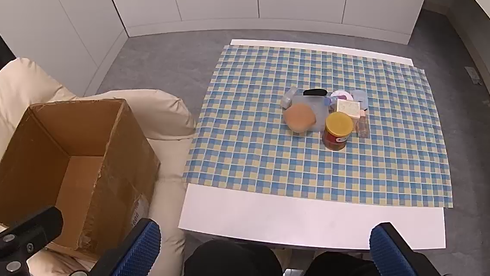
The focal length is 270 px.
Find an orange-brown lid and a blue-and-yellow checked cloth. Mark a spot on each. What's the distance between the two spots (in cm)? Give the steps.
Orange-brown lid: pixel (299, 117), depth ≈ 53.5 cm
Blue-and-yellow checked cloth: pixel (319, 152), depth ≈ 54.5 cm
Offset across the image ≈ 8.2 cm
Depth offset = 54.5 - 53.5 = 1.0 cm
Straight-line distance = √(offset across the image² + depth offset²) = √(8.2² + 1.0²) = 8.3 cm
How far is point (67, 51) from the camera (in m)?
0.991
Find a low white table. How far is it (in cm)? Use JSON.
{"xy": [306, 226], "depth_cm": 47.4}
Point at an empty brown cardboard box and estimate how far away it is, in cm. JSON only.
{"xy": [77, 165], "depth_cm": 58.4}
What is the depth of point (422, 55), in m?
1.334
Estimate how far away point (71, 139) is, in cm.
53.0
